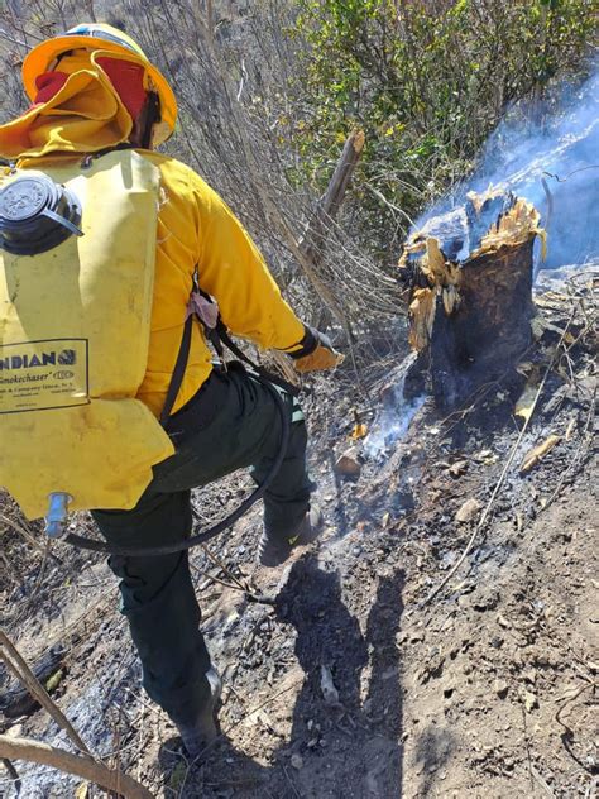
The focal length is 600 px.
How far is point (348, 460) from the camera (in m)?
2.91
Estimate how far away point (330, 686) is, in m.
2.09
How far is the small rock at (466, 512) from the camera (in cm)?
227.1
